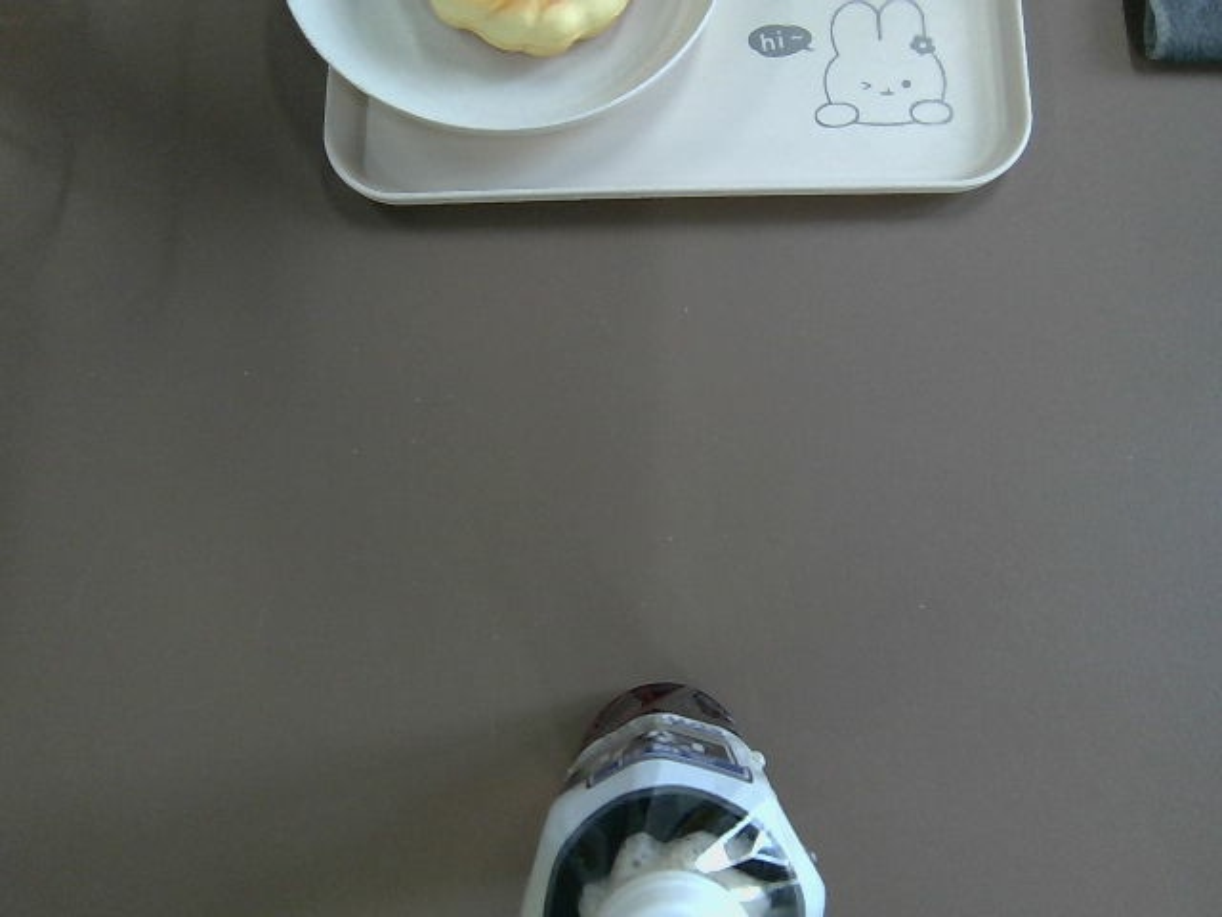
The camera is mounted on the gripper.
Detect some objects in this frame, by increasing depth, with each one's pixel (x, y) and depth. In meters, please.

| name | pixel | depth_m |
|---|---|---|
| white plastic bottle | [663, 809] | 0.181 |
| white tray | [772, 98] | 0.393 |
| white bowl | [400, 54] | 0.395 |

